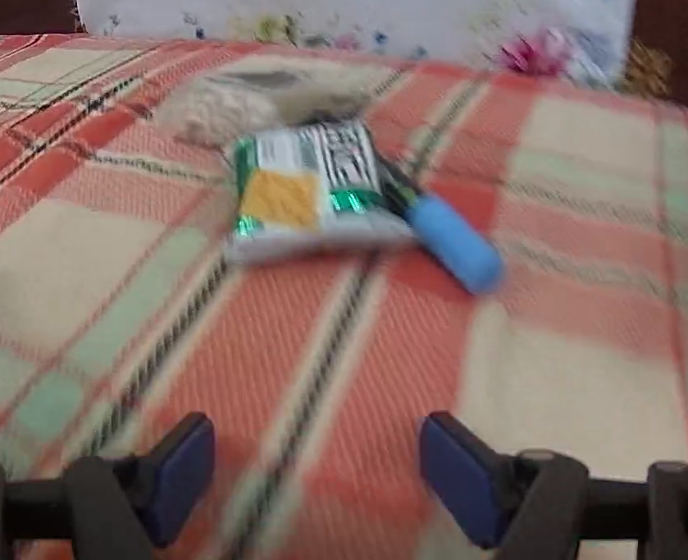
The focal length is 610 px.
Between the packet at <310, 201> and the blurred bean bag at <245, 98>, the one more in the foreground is the packet.
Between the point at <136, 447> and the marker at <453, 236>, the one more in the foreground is the point at <136, 447>.
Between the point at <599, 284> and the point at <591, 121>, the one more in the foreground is the point at <599, 284>.
